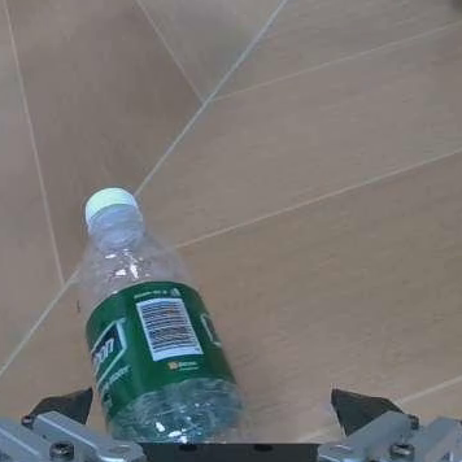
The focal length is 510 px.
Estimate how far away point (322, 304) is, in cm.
27.9
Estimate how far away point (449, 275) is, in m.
0.28
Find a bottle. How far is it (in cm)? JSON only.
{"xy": [166, 388], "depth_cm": 19.8}
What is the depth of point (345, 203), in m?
0.32
